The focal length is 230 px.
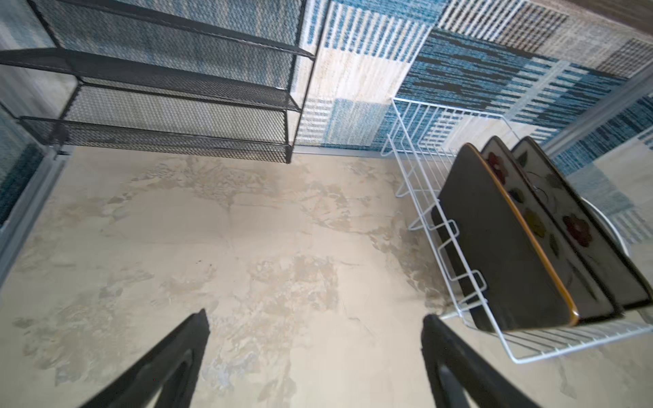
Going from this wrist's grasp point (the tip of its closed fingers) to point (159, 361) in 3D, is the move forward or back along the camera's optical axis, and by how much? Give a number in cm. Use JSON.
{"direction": "back", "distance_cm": 3.1}

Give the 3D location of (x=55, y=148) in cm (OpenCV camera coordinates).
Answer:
(-42.2, -7.5, 36.9)

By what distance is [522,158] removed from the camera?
33.6 centimetres

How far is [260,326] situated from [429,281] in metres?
0.298

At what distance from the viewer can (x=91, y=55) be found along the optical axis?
0.313 meters

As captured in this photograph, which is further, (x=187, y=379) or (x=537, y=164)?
(x=537, y=164)

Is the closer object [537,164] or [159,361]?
[159,361]

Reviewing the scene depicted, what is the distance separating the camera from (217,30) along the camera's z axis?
11.88 inches

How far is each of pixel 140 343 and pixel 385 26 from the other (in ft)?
1.766

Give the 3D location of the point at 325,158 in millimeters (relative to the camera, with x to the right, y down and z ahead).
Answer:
(21, -82, 506)

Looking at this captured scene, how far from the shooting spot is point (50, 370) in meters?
0.242

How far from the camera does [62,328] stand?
0.857 ft

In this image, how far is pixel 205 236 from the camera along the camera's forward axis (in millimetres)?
352

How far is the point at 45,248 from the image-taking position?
0.296 m

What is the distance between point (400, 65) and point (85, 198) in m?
0.559

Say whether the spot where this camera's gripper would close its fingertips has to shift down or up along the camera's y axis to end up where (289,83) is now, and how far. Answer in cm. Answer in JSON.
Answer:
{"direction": "up", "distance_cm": 23.1}

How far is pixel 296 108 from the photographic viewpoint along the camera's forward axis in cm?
40.5

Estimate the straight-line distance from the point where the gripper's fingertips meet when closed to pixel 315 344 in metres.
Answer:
0.256

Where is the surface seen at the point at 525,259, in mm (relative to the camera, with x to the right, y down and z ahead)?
(221, 60, 239)

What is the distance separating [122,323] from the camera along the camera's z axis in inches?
10.89

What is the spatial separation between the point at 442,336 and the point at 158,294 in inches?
13.35

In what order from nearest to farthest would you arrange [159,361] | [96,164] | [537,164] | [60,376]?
[159,361]
[60,376]
[537,164]
[96,164]

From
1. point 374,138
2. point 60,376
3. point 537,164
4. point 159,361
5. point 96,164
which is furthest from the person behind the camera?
point 374,138

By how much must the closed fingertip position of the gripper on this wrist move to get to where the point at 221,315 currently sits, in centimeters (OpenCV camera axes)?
(-12.5, 9.5, 20.8)

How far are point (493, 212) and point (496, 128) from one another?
45.3 centimetres

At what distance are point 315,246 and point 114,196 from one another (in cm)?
32.1

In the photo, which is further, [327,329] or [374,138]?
[374,138]
